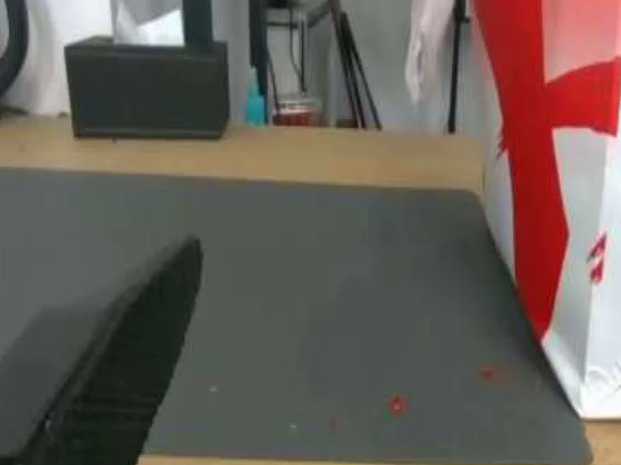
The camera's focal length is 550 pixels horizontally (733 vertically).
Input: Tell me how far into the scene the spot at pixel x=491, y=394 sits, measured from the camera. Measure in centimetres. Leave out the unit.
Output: 32.9
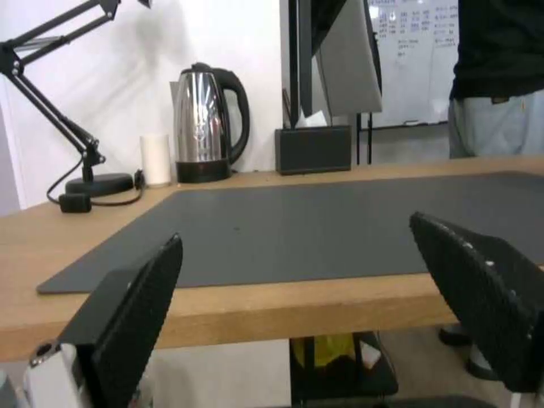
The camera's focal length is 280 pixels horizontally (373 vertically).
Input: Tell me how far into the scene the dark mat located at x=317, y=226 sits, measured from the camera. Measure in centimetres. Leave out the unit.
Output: 34.9
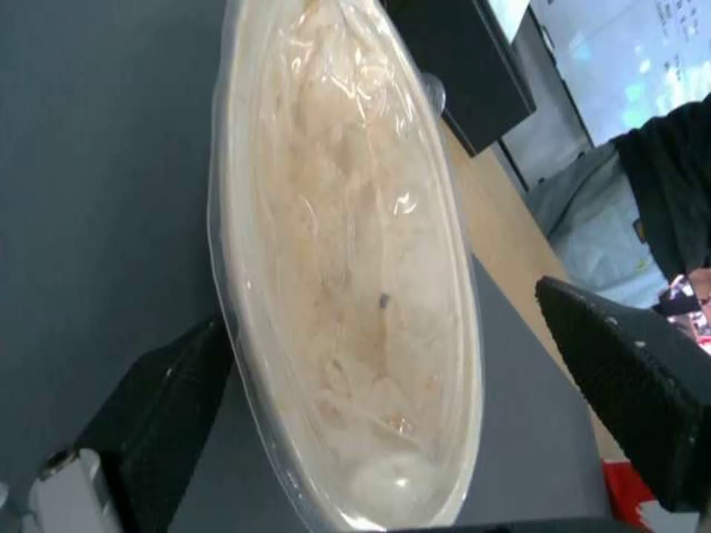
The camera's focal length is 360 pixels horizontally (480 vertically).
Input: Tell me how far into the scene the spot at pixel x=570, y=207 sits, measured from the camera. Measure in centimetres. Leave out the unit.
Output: 107.8
